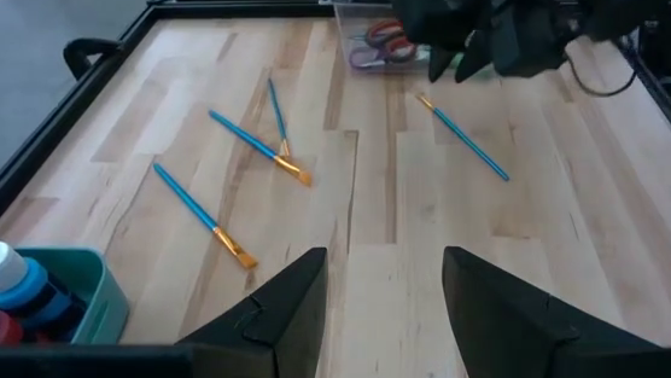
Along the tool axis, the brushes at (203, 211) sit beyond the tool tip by 26.0 centimeters.
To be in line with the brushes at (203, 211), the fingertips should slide 15.7 centimeters to the left.
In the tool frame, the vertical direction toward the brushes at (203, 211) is down.
